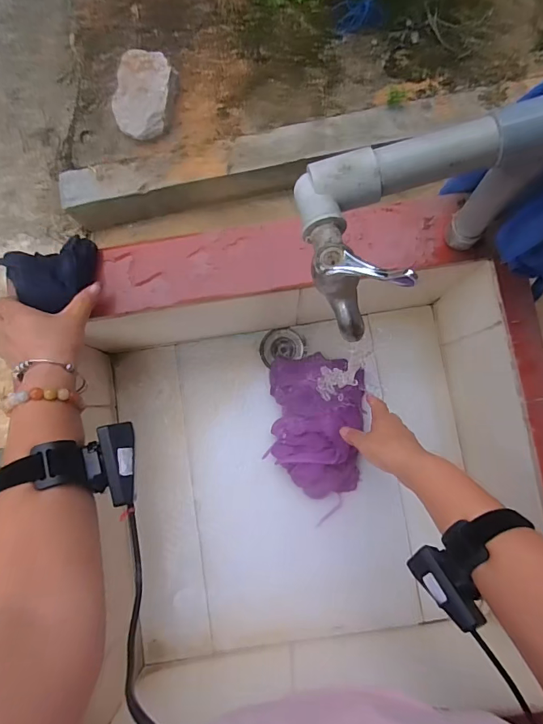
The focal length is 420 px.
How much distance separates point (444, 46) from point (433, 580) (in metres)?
1.62

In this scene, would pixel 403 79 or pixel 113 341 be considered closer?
pixel 113 341

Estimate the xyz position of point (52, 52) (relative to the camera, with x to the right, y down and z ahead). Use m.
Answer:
(-0.748, -1.056, 1.447)

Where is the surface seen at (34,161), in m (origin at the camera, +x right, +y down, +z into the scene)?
(-0.828, -0.699, 1.479)

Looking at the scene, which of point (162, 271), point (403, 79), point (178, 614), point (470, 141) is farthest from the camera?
point (403, 79)

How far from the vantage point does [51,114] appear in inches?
57.63

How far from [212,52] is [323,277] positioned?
5.051ft

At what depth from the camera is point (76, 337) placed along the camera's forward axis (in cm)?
41.3

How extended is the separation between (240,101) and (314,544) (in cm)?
136.7

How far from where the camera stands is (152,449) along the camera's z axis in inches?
24.85

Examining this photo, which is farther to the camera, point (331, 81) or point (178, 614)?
point (331, 81)

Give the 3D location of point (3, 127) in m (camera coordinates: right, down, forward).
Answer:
(-0.923, -0.810, 1.461)

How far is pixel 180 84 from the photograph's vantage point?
138.8cm

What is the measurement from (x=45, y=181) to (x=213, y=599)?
1471 mm

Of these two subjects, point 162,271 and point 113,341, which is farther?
point 113,341

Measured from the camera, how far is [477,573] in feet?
1.10

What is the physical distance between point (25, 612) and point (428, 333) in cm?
58.2

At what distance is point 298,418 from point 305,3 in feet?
5.03

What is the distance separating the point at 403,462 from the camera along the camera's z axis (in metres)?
0.42

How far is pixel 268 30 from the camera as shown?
141.5cm

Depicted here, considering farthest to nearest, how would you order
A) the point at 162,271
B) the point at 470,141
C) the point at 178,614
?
the point at 178,614, the point at 162,271, the point at 470,141

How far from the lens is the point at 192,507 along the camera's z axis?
0.62 meters

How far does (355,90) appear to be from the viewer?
53.55 inches
